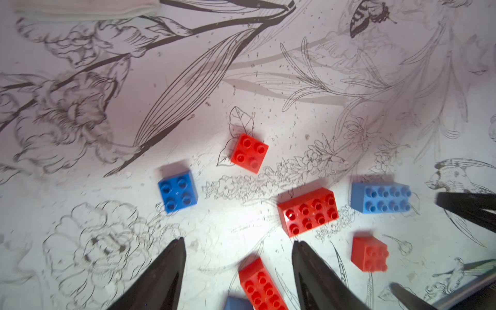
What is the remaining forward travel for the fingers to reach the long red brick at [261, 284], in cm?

4.8 centimetres

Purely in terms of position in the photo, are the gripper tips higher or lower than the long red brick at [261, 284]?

Higher

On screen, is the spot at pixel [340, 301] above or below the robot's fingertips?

Below

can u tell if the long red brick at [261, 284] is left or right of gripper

Right

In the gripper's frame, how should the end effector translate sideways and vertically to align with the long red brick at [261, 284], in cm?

2.4 centimetres right; 12.2 centimetres down

